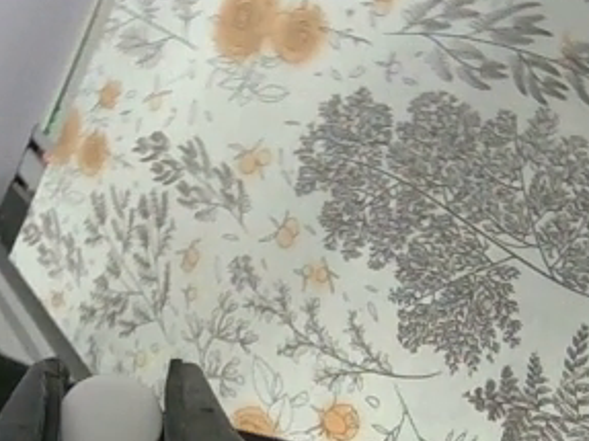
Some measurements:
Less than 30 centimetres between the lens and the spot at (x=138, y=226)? No
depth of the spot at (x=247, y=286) Somewhere near 45.2 centimetres.
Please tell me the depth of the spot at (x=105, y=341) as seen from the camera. It's roughly 52.4 centimetres from the lens.
